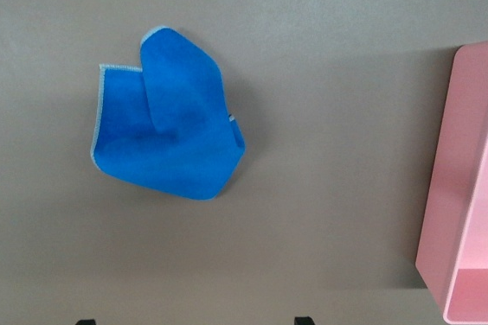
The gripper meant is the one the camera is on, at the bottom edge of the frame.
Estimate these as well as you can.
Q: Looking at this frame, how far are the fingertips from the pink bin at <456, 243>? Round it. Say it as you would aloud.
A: fourteen inches
